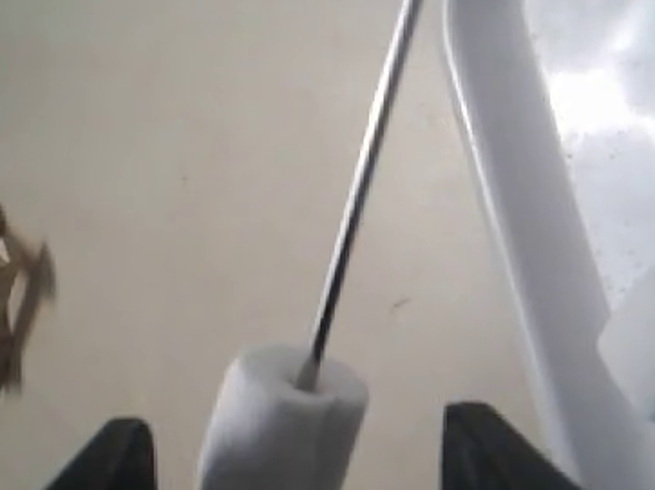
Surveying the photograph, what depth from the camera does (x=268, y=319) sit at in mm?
302

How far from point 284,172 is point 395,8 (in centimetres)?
6.9

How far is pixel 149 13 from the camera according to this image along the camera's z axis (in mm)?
375

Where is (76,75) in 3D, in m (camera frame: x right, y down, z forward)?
(-0.125, -0.085, 0.440)

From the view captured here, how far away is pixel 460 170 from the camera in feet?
0.754

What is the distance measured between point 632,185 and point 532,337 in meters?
0.039

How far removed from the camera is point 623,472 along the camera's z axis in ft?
0.614

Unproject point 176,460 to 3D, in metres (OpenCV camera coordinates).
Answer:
(-0.061, 0.086, 0.356)

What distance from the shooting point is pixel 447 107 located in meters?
0.234

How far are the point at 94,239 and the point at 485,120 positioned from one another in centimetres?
25.9

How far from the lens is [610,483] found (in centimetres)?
18.8

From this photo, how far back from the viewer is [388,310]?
25.3cm

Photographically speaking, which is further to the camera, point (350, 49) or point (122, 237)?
point (122, 237)

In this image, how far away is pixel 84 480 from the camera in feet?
0.316

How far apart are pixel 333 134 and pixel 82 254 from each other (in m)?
0.209

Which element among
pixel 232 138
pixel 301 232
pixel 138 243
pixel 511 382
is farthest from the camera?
pixel 138 243

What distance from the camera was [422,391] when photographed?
0.792ft

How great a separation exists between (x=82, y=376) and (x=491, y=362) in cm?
27.0

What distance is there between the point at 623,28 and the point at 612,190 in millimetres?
34

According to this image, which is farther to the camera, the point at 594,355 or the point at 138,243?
the point at 138,243

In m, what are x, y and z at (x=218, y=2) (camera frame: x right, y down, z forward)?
(-0.041, -0.090, 0.328)

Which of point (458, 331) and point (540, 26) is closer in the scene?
point (540, 26)

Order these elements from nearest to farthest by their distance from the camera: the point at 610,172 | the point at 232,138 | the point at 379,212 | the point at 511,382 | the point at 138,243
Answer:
the point at 610,172 → the point at 511,382 → the point at 379,212 → the point at 232,138 → the point at 138,243
